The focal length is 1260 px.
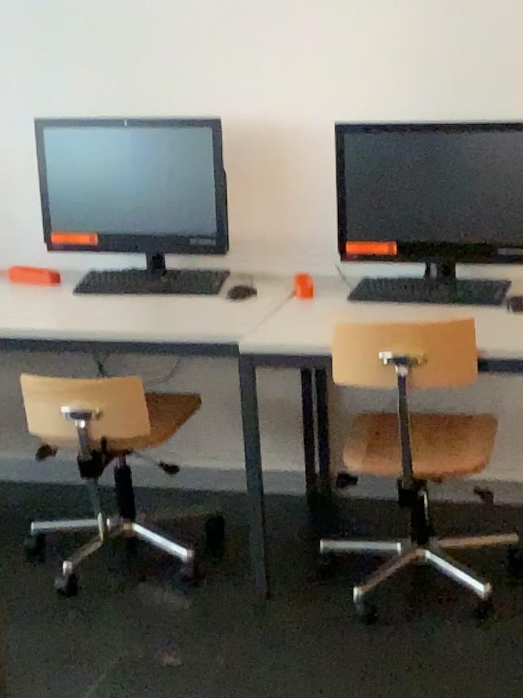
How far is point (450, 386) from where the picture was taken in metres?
3.22

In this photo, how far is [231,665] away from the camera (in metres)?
3.11

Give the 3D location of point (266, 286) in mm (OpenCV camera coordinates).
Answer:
(19, -189, 3922)

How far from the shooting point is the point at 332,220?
12.7ft

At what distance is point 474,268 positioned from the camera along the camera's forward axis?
11.9 ft

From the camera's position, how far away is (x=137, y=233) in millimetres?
3974

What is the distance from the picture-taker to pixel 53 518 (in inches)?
163

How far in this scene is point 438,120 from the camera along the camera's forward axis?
3771 millimetres

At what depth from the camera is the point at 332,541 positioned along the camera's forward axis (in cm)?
371

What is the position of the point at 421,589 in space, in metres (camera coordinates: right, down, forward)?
(0.43, 0.65, 3.36)

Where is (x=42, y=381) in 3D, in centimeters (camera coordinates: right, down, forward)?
(-65, 10, 383)

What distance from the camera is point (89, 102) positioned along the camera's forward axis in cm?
406
